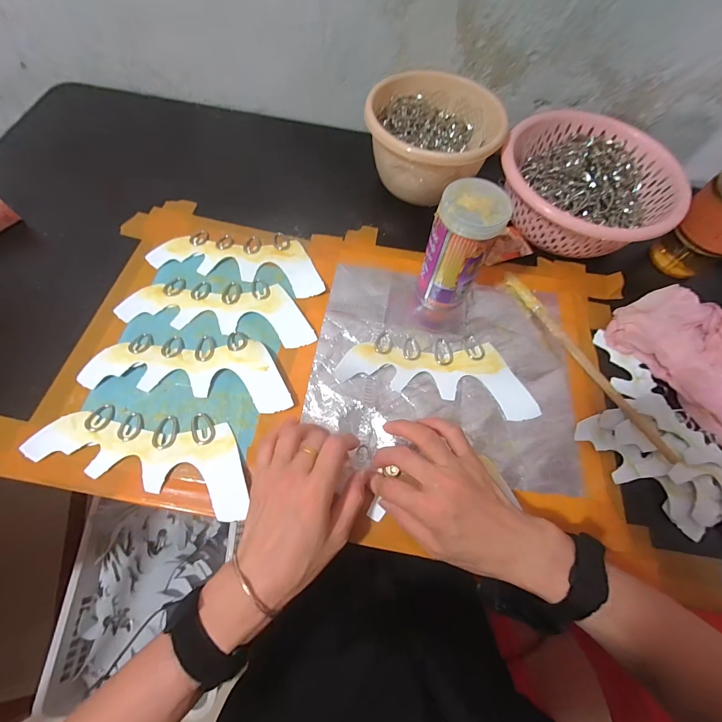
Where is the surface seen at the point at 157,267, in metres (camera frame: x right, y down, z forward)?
(-0.250, -0.114, 0.433)

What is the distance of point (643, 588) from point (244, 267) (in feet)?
1.63

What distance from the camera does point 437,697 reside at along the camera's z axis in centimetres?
23.6

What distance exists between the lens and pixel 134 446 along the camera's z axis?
338 mm

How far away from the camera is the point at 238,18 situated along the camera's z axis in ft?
1.77

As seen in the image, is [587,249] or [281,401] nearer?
[281,401]

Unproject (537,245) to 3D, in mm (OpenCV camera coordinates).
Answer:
(234, -153, 468)

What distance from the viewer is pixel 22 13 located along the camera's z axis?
1.739ft

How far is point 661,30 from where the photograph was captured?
412mm

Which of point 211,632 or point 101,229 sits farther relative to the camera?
point 101,229

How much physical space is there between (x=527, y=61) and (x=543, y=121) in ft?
0.25

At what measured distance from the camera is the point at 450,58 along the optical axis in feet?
1.53

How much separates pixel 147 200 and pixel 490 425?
59.0 cm

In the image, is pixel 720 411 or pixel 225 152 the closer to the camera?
pixel 720 411

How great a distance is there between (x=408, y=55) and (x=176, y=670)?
2.260 ft

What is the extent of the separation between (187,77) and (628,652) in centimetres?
87.9

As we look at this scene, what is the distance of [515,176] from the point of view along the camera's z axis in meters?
0.43

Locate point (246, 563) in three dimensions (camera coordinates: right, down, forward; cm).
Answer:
(-8.5, 15.1, 26.2)

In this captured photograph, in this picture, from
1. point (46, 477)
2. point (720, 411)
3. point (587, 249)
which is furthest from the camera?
point (587, 249)

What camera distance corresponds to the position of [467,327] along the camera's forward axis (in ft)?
1.38

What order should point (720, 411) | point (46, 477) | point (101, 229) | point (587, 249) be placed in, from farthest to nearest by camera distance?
point (101, 229)
point (587, 249)
point (720, 411)
point (46, 477)

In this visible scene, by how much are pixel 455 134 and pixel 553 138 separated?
0.453 feet

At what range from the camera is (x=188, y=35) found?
1.762ft
